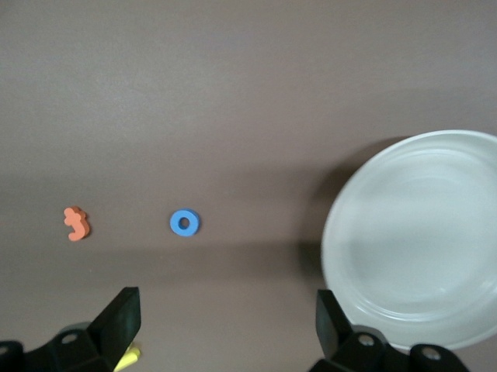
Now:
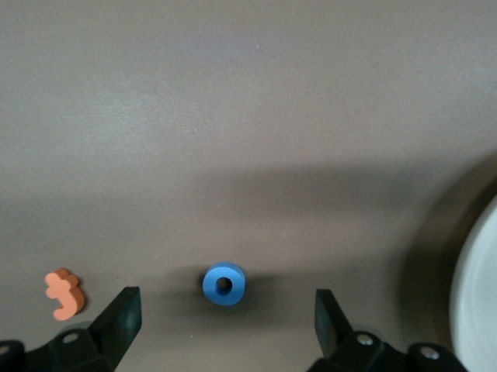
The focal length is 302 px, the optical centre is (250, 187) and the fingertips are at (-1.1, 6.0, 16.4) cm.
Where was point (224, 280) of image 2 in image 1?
[185, 219]
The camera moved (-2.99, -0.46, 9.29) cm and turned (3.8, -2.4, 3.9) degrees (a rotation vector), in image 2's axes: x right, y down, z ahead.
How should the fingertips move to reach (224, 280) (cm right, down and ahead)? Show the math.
In image 1: (185, 219)
Lens distortion: small
Corrected for the turn = (185, 219) rotated by (-3.8, 2.4, -3.9) degrees = (201, 243)
Parallax in y = 243 - 280 = -37 px
Pixels from centre = 243 - 187 = 56 px
Depth = (focal length * move down - pixels from centre * move ahead) / parallax = (302 * (-0.46) - 56 * 9.29) / (-37) = (-138.92 - 520.24) / (-37) = -659.16 / (-37) = 17.8 cm
Right of the camera = (x - centre x) * depth / focal length = (224 - 250) * 17.8 / 302 = -1.5 cm
Down from the camera = (y - centre y) * depth / focal length = (280 - 187) * 17.8 / 302 = 5.5 cm
Offset = (right, down, depth) - fingertips = (-1.5, 5.5, 17.8) - (-1.1, 6.0, 16.4) = (-0.4, -0.5, 1.4) cm
Would the fingertips close on that exact spot? maybe
